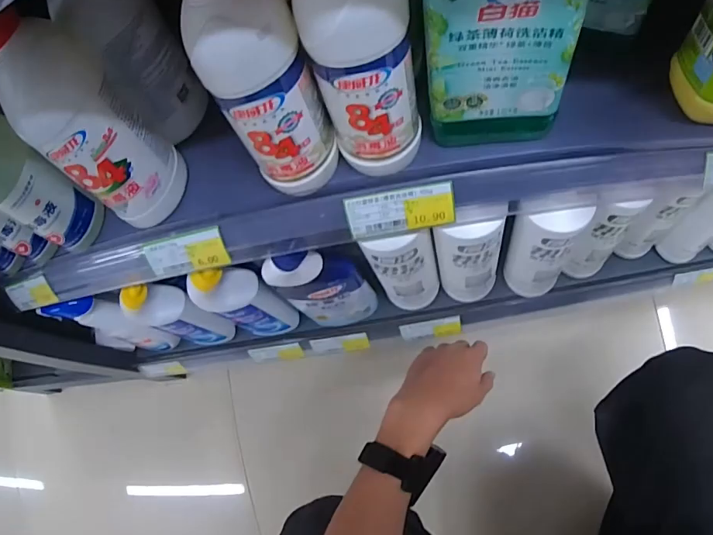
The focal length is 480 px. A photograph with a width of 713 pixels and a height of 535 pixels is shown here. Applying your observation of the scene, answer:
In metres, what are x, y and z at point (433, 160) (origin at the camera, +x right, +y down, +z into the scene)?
(0.057, -0.082, 0.357)

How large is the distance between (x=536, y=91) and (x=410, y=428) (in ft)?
0.97

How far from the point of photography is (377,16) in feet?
0.72

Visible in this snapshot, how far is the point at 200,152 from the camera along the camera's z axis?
401 millimetres

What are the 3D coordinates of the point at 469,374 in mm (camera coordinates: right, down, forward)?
(111, 108, 464)

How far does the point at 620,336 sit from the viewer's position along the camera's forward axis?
72.6 centimetres

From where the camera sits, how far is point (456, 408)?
1.397 feet

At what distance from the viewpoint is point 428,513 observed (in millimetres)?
696

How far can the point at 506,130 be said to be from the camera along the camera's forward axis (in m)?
0.34

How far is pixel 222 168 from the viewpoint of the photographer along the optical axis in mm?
394

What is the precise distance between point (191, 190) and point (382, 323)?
0.33m

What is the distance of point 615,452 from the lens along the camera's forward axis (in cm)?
41.3

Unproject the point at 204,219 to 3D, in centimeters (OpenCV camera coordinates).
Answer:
(-13.3, -4.0, 39.6)

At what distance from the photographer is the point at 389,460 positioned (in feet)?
1.32
